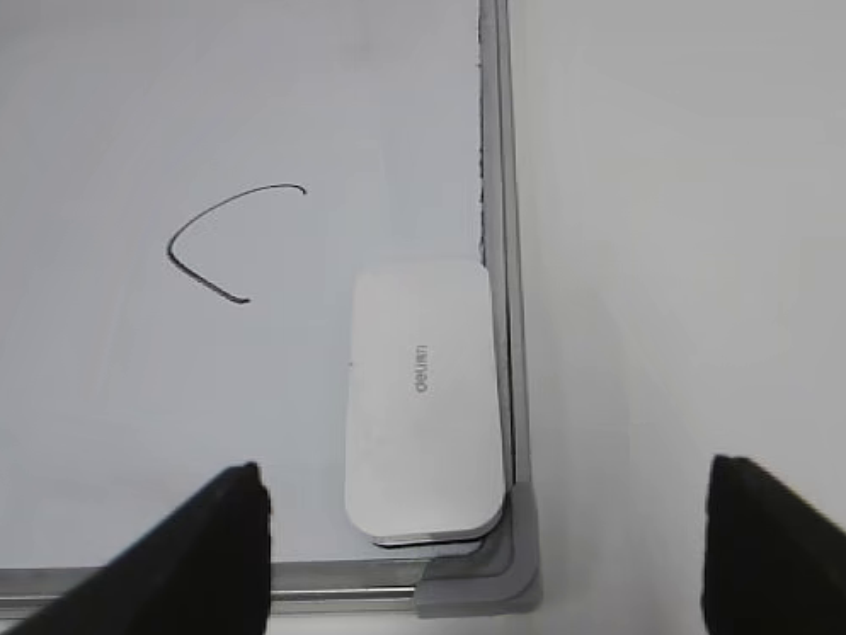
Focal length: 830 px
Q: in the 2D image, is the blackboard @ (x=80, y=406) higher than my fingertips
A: Yes.
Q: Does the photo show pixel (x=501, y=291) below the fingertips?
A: No.
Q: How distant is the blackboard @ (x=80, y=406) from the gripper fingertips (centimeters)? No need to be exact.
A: ~31 cm.
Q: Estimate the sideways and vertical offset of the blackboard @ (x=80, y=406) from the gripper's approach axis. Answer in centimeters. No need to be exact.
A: Left by 17 cm, down by 11 cm.
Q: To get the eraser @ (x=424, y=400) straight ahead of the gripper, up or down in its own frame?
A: Down.
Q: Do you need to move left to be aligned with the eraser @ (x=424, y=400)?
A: Yes.
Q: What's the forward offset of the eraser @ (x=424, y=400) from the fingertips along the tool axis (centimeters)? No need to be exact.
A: ~20 cm.
